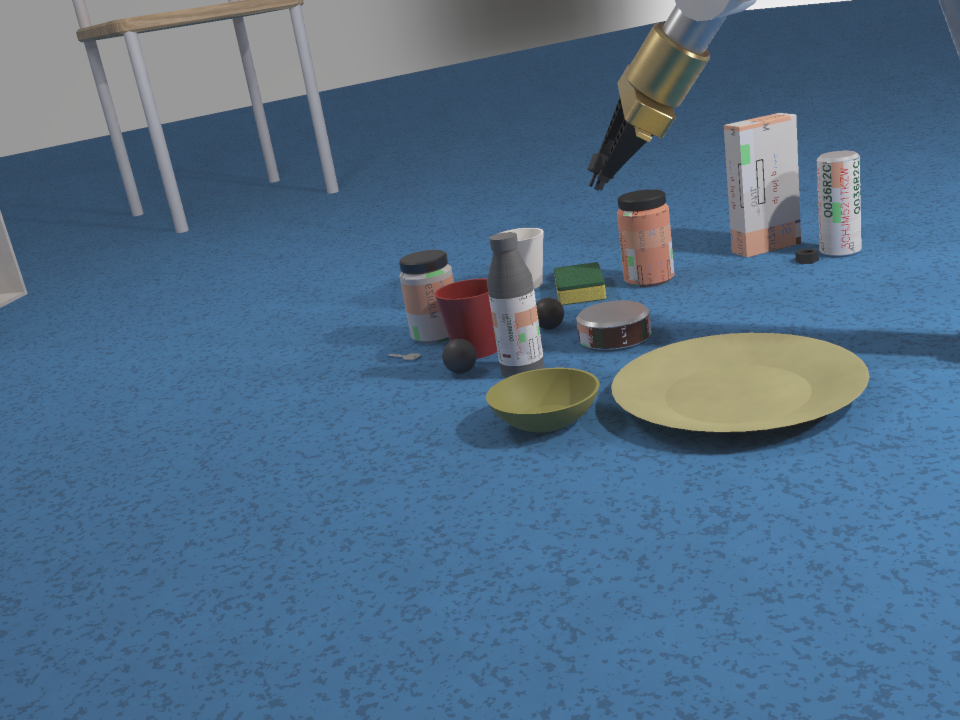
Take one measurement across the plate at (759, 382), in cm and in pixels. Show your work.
Real size ≈ 23.8 cm
Endpoints: (613, 382), (867, 382)
Apparent size = 867 - 613 = 254 px
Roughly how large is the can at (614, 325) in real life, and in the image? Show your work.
Real size ≈ 8.3 cm
Endpoints: (577, 329), (649, 322)
Apparent size = √((649 - 577)² + (329 - 322)²) = 72 px
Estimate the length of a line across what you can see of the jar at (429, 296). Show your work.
Real size ≈ 11.5 cm
Endpoints: (422, 251), (437, 342)
Apparent size = √((437 - 422)² + (342 - 251)²) = 92 px
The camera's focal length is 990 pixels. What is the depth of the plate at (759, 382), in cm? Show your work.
Depth = focal length · real size / apparent size = 990 · 23.8 / 254 = 92.8 cm
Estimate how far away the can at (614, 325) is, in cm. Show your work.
Depth = focal length · real size / apparent size = 990 · 8.3 / 72 = 114.1 cm
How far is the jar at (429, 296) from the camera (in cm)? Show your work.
Depth = focal length · real size / apparent size = 990 · 11.5 / 92 = 123.8 cm
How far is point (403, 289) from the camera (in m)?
1.24
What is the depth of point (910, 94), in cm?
245.4
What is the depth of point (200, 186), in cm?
284.2
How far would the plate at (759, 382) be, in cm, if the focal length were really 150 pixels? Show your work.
Depth = focal length · real size / apparent size = 150 · 23.8 / 254 = 14.1 cm
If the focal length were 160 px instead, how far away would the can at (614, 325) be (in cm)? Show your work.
Depth = focal length · real size / apparent size = 160 · 8.3 / 72 = 18.4 cm
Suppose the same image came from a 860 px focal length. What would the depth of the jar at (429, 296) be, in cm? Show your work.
Depth = focal length · real size / apparent size = 860 · 11.5 / 92 = 107.5 cm
